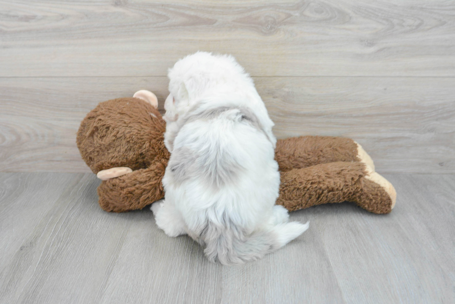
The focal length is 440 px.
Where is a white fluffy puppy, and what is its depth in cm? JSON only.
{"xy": [222, 163], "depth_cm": 55.4}
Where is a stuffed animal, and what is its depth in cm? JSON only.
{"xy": [146, 162], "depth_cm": 66.6}
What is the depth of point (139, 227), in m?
0.66
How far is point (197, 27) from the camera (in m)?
0.68
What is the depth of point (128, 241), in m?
0.63
